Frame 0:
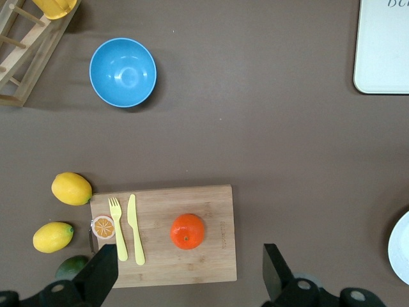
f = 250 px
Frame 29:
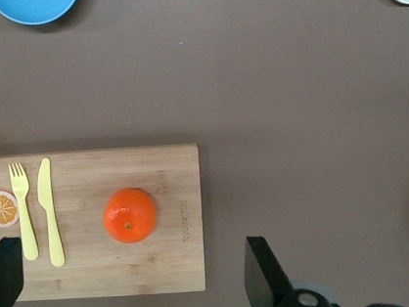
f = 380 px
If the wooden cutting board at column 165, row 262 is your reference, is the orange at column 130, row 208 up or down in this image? up
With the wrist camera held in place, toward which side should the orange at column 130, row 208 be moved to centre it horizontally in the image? right
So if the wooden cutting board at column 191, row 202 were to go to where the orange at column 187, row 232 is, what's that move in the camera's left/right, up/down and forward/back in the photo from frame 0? 0.2 in left, then 2.1 in down, then 2.0 in back
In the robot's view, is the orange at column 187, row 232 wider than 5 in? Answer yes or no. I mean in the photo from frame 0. no
